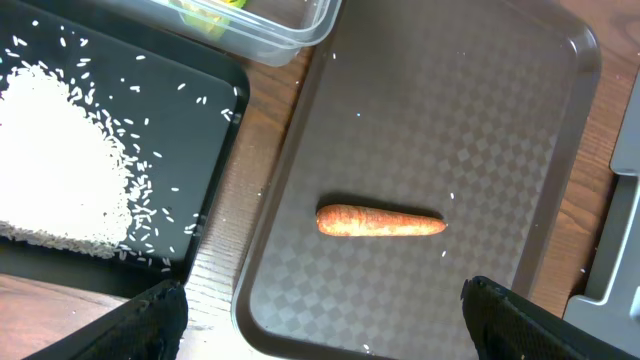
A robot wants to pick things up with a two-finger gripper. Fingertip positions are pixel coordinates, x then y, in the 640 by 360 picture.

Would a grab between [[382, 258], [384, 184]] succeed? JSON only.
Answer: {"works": true}

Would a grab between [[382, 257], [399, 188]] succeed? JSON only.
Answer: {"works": true}

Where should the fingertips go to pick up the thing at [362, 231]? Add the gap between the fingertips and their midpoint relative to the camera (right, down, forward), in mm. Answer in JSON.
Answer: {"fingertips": [[379, 244], [384, 198]], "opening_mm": 45, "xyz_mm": [57, 39, 309]}

